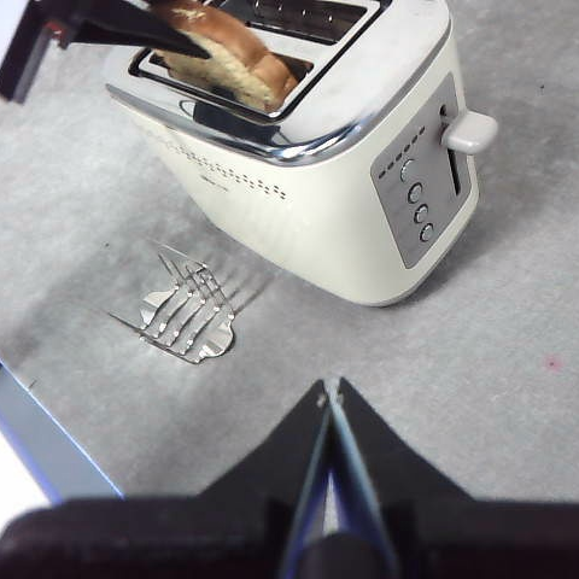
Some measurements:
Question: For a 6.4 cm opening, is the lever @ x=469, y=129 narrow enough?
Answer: Yes

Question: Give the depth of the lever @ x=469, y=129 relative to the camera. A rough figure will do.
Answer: The depth is 13 in.

